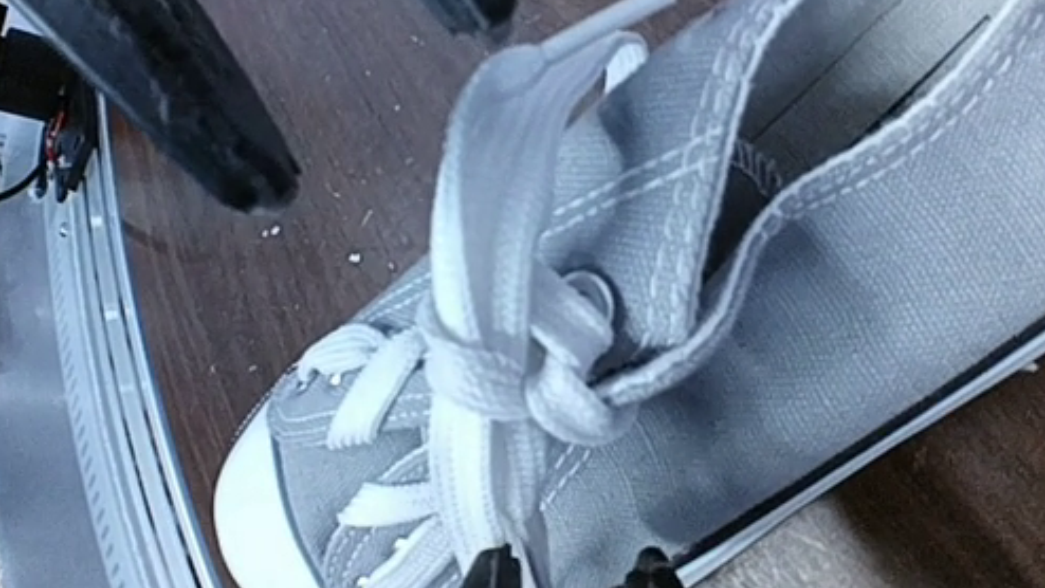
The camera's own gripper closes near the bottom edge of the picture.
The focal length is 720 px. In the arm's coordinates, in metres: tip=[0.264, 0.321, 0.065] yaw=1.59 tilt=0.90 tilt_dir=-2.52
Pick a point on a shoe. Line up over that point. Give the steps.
Shoe: pixel (893, 172)
Going straight down, the gripper lands at: (569, 576)
Gap right in the picture: about 0.047 m
Gap up in the picture: about 0.053 m
Picture right, in the arm's axes = (cos(yaw), sin(yaw)) = (cos(1.59), sin(1.59)) = (-0.019, 1.000)
Picture up, in the arm's axes = (-sin(yaw), cos(yaw)) = (-1.000, -0.019)
Move = gap right * picture right + gap up * picture up = 0.047 * (-0.019, 1.000) + 0.053 * (-1.000, -0.019) = (-0.054, 0.046) m
Goal = tip + move = (0.264, 0.321) + (-0.054, 0.046) = (0.210, 0.367) m
Length of the move = sqrt((-0.054)^2 + 0.046^2) = 0.071 m
Lined up before the move (within 0.02 m)? 0.071 >= 0.02, so no
